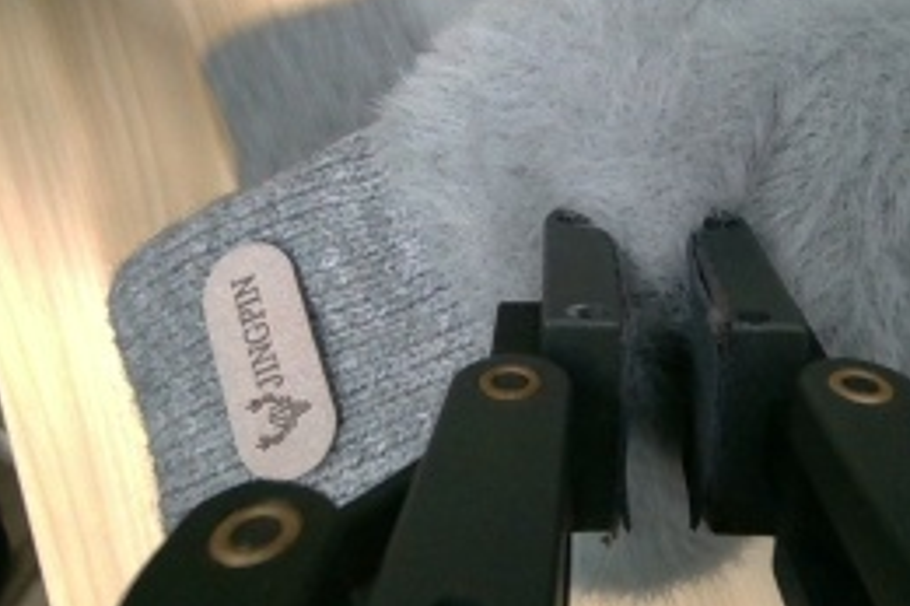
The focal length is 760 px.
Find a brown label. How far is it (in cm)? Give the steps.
Position in the image: (271, 376)
Edge pixels: (221, 375), (315, 348)
Size in the image = √((315 − 221)² + (375 − 348)²) = 98 px
Physical size ≈ 1.3 cm
Distance = focal length × physical size ÷ size in the image = 760 × 1.3 ÷ 98 = 10.1 cm
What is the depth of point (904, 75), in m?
0.099
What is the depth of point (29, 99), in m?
0.221
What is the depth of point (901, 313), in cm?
9.8
